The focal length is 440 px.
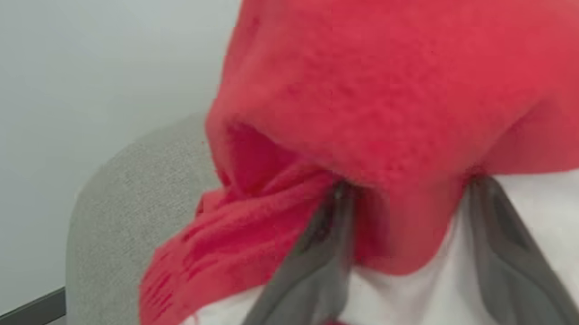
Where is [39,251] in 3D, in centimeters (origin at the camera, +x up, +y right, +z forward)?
(-12.7, -34.9, 71.8)

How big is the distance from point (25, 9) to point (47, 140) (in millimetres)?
164

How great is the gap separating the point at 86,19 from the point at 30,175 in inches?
8.80

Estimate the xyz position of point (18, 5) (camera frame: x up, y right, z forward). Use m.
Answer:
(0.156, -0.265, 0.507)

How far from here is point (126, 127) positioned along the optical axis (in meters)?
0.640

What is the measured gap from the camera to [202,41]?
1.965 feet

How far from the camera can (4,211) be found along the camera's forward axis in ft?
2.151

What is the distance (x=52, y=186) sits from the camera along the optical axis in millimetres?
657

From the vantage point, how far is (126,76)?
595mm

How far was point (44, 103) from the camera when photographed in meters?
0.581

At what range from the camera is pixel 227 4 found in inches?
22.73

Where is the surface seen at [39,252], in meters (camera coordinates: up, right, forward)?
(-0.129, -0.349, 0.717)

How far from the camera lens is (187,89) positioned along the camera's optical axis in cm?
63.7

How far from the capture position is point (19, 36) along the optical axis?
526 mm
